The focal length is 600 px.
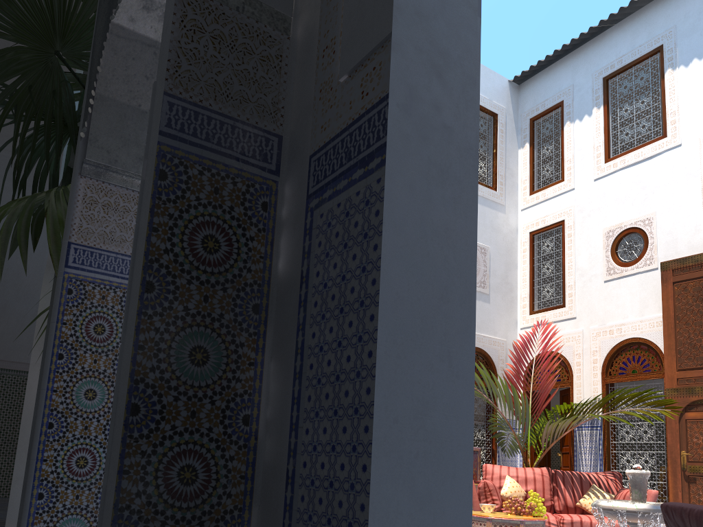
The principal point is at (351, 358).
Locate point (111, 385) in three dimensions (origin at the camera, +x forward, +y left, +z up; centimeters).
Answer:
(210, 84, -9)

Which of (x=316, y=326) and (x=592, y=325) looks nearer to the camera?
(x=316, y=326)

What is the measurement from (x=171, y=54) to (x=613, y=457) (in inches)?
217

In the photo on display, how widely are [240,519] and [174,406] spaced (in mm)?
257

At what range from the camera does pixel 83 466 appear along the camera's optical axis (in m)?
2.02

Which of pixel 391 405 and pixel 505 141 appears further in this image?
pixel 505 141

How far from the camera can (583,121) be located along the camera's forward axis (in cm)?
642

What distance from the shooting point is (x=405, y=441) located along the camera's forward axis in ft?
2.17

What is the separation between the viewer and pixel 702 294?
503 centimetres

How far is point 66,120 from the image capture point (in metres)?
3.51

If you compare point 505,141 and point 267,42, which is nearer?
point 267,42

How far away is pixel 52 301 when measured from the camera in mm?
3472

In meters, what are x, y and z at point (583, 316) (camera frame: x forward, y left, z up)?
(6.07, -2.34, 0.42)

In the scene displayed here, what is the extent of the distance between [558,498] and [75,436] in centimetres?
385

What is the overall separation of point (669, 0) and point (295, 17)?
6.03 meters

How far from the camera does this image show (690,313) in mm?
5081

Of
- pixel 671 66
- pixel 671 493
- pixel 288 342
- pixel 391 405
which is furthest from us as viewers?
pixel 671 66

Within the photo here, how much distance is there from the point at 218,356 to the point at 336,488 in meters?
0.40

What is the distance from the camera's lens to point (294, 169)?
129cm

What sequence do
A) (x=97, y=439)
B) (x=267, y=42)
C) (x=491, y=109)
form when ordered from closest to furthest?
(x=267, y=42)
(x=97, y=439)
(x=491, y=109)

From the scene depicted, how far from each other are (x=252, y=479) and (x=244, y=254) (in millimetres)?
464

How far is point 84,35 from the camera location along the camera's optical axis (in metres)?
3.05

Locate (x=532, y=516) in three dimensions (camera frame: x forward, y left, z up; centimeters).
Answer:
(406, -122, -107)
